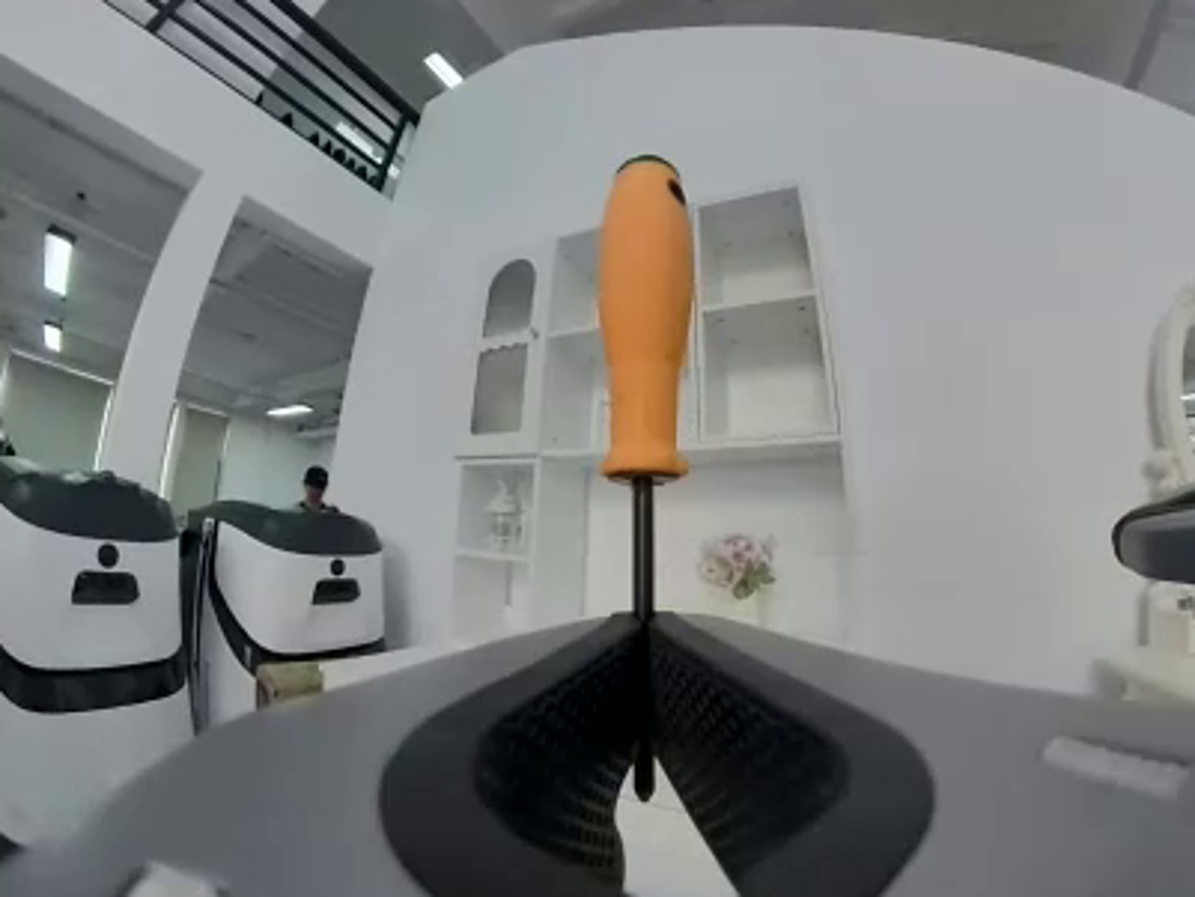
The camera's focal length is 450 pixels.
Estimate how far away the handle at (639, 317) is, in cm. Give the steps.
Actual size ≈ 2.2 cm
Edges: (603, 317), (686, 317)
Apparent size = 686 − 603 = 83 px
Distance = focal length × actual size ÷ apparent size = 450 × 2.2 ÷ 83 = 11.9 cm
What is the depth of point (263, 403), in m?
4.740
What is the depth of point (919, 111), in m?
1.119
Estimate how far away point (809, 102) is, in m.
1.285
